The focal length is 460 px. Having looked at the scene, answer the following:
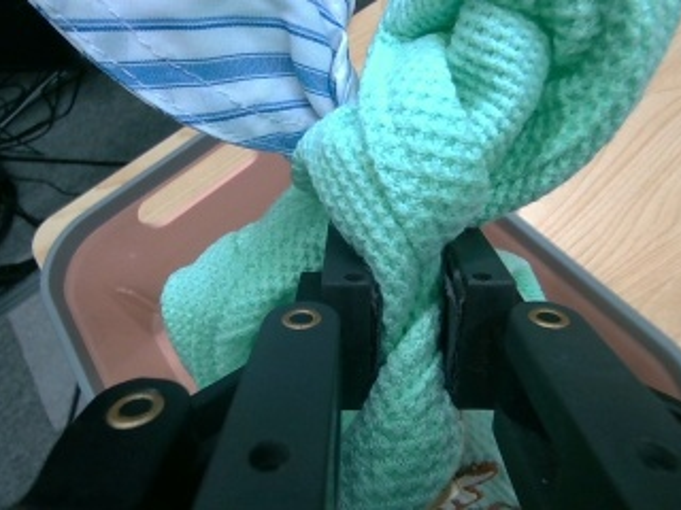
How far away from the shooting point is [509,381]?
0.254ft

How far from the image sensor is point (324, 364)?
64mm

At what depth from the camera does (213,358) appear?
0.11 meters

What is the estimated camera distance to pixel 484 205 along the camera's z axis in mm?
89

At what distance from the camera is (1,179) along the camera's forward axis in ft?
4.54

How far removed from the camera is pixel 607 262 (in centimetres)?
27.4

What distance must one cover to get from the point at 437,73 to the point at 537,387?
2.28 inches

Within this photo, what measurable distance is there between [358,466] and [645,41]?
0.299 feet

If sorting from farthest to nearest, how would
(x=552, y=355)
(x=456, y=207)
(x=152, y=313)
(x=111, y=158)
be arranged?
(x=111, y=158), (x=152, y=313), (x=456, y=207), (x=552, y=355)

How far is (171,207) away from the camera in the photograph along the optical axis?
285 millimetres

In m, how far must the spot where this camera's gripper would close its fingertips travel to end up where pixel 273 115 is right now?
0.05

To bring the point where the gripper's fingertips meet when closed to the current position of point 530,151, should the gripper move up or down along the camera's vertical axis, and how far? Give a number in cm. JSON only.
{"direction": "up", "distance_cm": 2.2}

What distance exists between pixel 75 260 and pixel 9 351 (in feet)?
3.78

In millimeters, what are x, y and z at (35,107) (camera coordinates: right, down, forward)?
(-996, -484, 1559)

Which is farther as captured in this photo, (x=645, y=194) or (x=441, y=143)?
(x=645, y=194)

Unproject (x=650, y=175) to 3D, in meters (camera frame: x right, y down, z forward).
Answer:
(0.208, -0.054, 0.297)

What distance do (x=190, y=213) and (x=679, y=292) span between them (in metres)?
0.30

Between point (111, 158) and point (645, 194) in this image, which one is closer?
point (645, 194)

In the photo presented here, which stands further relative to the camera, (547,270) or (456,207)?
(547,270)

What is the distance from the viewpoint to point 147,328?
30.2 cm

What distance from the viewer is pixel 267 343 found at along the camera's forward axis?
6.9cm

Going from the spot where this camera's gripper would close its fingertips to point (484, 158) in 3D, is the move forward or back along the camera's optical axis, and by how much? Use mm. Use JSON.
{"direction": "back", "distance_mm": 27}

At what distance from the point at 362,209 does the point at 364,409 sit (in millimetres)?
38

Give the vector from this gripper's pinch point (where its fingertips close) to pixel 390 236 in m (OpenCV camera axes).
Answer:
(-0.007, -0.005, -0.025)

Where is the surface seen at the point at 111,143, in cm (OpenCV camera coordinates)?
(-67.7, -33.2, 140.7)

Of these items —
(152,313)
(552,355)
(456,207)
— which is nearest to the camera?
(552,355)

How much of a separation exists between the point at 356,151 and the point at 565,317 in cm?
4.7
